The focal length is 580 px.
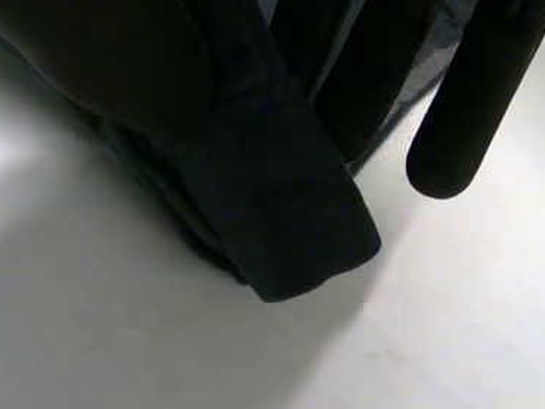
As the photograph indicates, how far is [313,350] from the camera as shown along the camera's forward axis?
0.475 feet

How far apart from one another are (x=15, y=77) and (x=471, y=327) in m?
0.152

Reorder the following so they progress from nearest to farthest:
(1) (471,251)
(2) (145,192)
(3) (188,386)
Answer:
1. (3) (188,386)
2. (2) (145,192)
3. (1) (471,251)

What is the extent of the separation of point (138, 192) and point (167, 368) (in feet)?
0.159

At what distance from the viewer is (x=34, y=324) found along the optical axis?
11.7 cm

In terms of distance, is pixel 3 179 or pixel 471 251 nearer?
pixel 3 179

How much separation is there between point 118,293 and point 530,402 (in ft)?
0.395

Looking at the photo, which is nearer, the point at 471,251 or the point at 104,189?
the point at 104,189

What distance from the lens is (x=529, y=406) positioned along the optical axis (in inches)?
6.57

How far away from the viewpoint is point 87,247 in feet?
0.440

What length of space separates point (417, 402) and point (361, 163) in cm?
8.8

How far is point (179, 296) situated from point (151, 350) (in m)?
0.016

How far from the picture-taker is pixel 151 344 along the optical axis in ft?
0.411

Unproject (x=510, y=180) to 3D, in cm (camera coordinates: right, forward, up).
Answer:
(10.3, 25.3, 1.0)

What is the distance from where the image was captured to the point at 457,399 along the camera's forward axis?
0.156 m

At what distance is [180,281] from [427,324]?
0.075 metres

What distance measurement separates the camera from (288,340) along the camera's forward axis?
14.3cm

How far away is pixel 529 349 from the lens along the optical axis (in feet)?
0.603

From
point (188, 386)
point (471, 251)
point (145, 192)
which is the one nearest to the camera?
point (188, 386)

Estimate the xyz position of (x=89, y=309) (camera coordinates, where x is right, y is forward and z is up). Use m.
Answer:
(-0.039, 0.124, -0.022)

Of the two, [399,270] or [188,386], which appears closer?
[188,386]

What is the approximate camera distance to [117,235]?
0.140 m

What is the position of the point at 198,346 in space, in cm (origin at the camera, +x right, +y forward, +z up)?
(-1.6, 13.1, -3.1)
